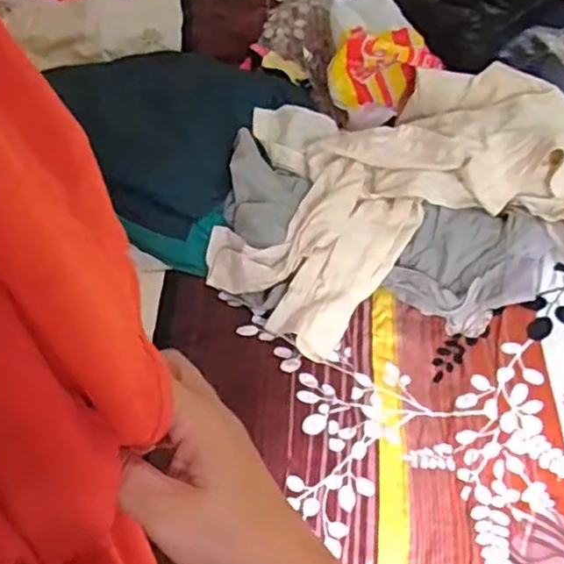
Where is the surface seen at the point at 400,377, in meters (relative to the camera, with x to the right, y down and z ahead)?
(0.161, 0.130, 0.918)

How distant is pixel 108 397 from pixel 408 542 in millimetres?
610

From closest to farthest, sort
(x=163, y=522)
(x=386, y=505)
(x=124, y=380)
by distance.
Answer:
(x=124, y=380), (x=163, y=522), (x=386, y=505)

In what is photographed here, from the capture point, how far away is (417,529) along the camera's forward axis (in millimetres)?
789

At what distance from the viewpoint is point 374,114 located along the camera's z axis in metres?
1.196

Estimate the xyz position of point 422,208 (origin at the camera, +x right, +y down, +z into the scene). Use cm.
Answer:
(20.3, -10.6, 98.1)

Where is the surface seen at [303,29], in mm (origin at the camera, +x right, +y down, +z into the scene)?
(43, -496, 1328)

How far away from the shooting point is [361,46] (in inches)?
43.47

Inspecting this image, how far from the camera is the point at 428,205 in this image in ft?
3.218

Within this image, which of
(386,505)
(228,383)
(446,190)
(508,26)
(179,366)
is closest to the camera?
(179,366)

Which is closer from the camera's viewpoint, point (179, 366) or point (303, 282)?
point (179, 366)

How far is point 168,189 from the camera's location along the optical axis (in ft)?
3.170

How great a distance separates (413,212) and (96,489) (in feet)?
2.509

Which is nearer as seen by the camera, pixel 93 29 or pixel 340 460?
pixel 340 460

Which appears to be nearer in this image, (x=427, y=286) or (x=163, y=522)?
(x=163, y=522)

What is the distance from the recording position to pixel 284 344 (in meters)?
0.948

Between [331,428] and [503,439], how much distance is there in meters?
0.211

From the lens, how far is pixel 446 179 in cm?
99.8

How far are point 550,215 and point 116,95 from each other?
2.288 ft

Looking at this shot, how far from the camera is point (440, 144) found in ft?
3.307

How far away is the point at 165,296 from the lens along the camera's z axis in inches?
38.57

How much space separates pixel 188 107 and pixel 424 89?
0.395 metres

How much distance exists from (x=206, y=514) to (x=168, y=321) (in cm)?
65.1
